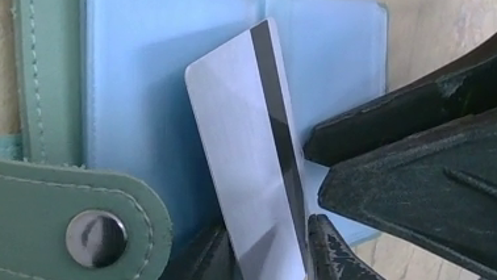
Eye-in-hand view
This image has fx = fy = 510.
the shiny metal snap seen at column 97, row 239 left or right of hand:
left
the white credit card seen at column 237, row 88 L-R distance from jaws:
left: 8 mm
